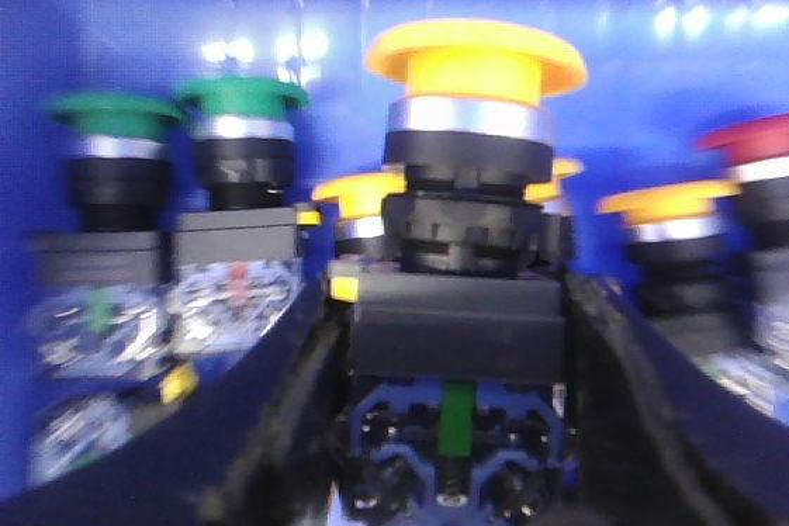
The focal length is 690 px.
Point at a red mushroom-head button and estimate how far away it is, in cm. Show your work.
Location: (767, 138)
Edge pixels: (761, 119), (768, 158)
Size in the image = √((768 − 761)² + (158 − 119)²) = 40 px
Physical size ≈ 1.2 cm
Depth = focal length × physical size ÷ size in the image = 690 × 1.2 ÷ 40 = 20.7 cm
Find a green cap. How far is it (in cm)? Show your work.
Location: (245, 96)
Edge pixels: (179, 92), (306, 100)
Size in the image = √((306 − 179)² + (100 − 92)²) = 127 px
Physical size ≈ 3.5 cm
Depth = focal length × physical size ÷ size in the image = 690 × 3.5 ÷ 127 = 19.0 cm
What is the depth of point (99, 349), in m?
0.186
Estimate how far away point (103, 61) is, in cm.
22.7
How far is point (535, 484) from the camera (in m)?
0.110
